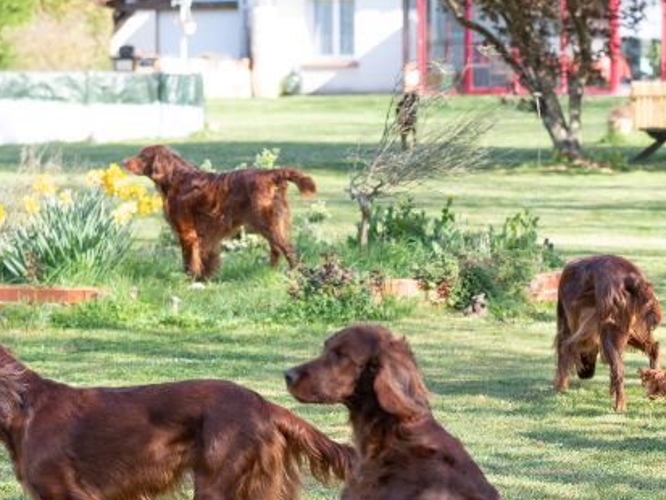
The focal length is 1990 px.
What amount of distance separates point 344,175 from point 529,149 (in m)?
7.67

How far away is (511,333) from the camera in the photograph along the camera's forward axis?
1191 cm

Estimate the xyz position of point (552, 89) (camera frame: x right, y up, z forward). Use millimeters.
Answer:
(3064, 2249, 27808)

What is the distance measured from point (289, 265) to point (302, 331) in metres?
1.70

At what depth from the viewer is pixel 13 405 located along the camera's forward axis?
19.4 ft

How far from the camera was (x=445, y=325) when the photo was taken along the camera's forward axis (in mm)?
12165

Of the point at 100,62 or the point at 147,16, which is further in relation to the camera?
the point at 147,16

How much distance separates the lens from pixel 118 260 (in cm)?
1334

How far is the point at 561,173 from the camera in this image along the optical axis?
26978mm

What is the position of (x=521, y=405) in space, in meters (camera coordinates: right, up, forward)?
(0.89, -0.74, 9.43)

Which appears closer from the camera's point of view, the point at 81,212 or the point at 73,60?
the point at 81,212

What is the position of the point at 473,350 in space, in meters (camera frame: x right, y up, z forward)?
(0.78, -0.57, 11.16)

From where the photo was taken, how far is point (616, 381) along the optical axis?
9.30 metres

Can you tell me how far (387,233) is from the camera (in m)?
13.8

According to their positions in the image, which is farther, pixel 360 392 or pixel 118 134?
pixel 118 134

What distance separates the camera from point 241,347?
11.3 meters

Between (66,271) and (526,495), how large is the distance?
5.99 m

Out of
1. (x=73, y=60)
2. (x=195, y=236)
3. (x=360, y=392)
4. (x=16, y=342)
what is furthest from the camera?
(x=73, y=60)

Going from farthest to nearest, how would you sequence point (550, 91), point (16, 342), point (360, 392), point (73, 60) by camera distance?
point (73, 60), point (550, 91), point (16, 342), point (360, 392)

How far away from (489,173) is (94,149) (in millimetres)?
7491

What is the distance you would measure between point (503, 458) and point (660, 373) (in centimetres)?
152

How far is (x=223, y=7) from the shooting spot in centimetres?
5873

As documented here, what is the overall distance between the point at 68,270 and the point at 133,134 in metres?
22.5
